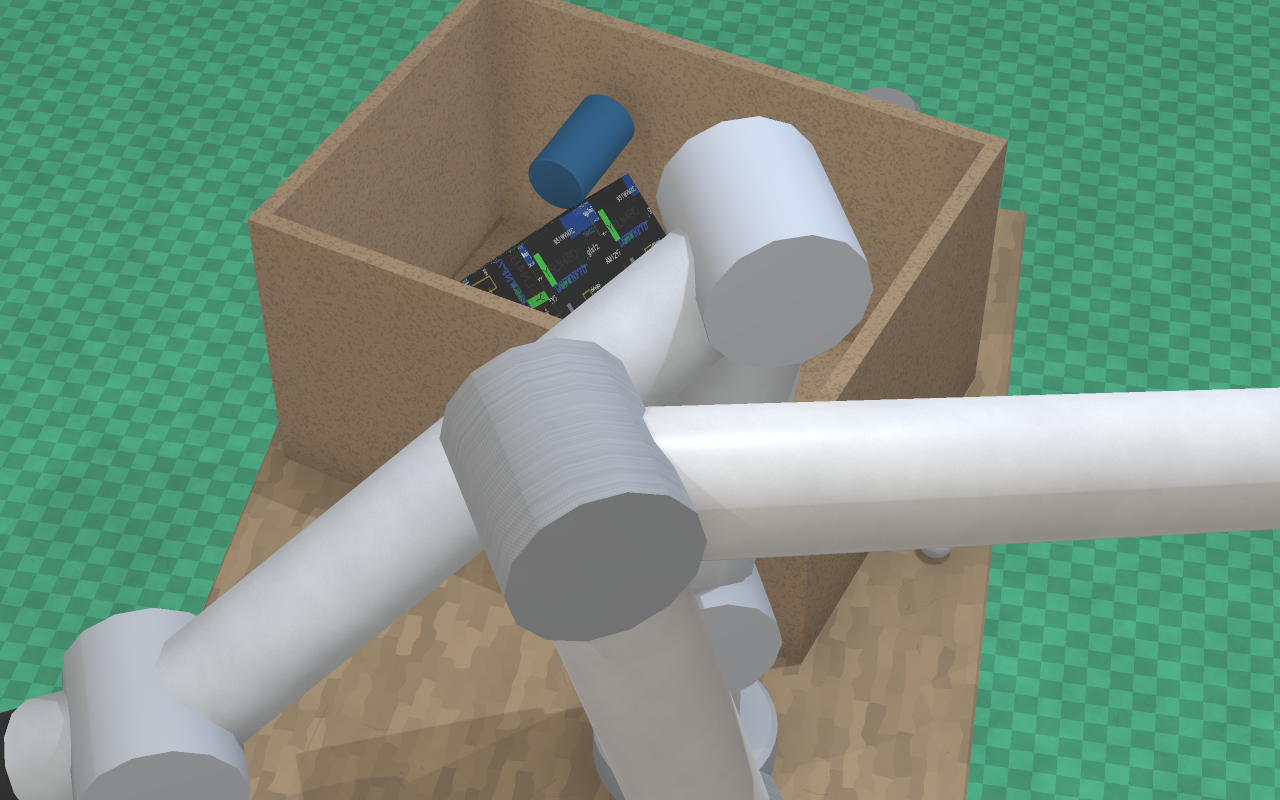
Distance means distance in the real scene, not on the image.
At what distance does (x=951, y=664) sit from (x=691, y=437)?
59.2 cm

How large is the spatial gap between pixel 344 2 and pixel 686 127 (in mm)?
1686

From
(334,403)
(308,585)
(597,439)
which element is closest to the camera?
(597,439)

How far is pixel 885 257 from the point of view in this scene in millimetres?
1687

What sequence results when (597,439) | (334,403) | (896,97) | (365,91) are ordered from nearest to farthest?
(597,439) < (334,403) < (896,97) < (365,91)

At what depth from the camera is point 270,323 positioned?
1.59 meters

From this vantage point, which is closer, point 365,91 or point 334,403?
point 334,403

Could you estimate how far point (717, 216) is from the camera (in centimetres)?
117.3

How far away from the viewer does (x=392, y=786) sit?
1.48 meters

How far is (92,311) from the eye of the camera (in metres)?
2.85

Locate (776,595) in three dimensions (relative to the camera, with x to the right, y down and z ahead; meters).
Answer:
(0.086, 0.124, 1.515)

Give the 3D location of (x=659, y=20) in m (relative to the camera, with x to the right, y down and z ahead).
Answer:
(0.027, -0.517, 3.257)

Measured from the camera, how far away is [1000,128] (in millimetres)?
3090

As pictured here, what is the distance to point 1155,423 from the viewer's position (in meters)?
1.09

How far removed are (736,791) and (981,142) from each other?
0.58 metres

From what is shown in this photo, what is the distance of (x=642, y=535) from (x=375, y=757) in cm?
57.1

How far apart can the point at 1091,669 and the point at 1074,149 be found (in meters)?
0.85

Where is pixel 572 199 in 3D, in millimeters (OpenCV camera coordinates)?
(-47, -139, 1655)

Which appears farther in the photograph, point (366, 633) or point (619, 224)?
point (619, 224)

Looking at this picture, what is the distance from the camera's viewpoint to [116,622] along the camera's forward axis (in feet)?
4.04

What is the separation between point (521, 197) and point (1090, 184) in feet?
4.46

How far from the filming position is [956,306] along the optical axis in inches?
63.33
